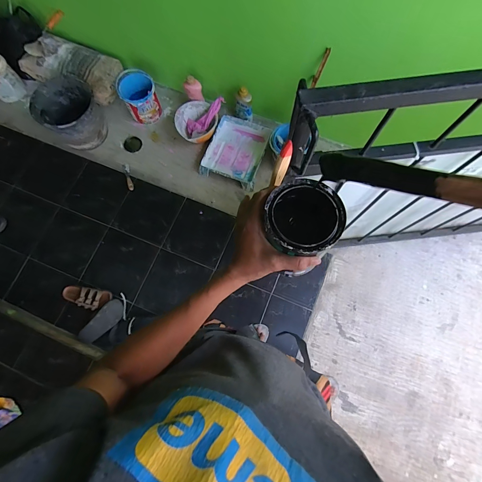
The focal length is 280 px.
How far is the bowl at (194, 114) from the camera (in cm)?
152.7
